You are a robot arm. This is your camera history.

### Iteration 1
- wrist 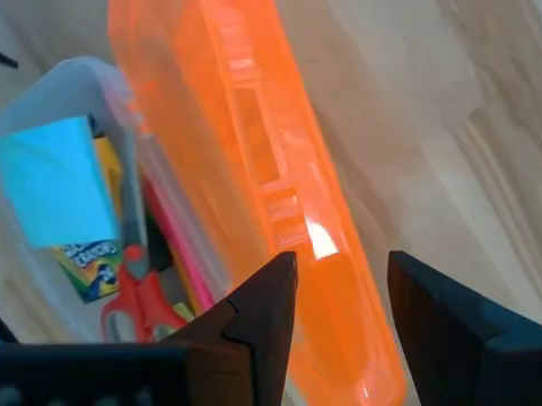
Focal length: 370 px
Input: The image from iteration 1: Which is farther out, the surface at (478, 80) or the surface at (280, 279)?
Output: The surface at (478, 80)

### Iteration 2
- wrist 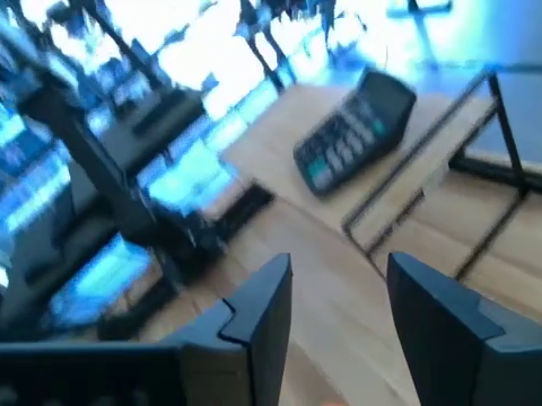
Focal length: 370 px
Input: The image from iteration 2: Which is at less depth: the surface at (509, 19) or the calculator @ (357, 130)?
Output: The calculator @ (357, 130)

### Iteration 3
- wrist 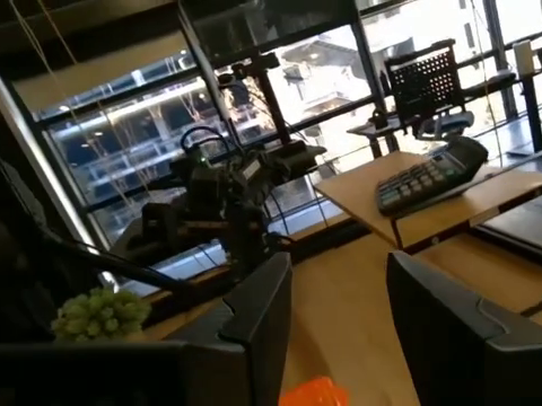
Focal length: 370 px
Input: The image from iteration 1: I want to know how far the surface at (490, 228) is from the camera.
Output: ~7.4 in
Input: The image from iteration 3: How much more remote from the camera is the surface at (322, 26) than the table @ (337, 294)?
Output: ~112.4 in
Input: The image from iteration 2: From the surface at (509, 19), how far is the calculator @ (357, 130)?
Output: ~95.2 in
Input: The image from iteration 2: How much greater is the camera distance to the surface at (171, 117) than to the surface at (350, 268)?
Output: ~20.4 in
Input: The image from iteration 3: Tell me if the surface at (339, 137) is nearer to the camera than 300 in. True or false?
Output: True
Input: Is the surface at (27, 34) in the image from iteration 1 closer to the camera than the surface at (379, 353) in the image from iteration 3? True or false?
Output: True
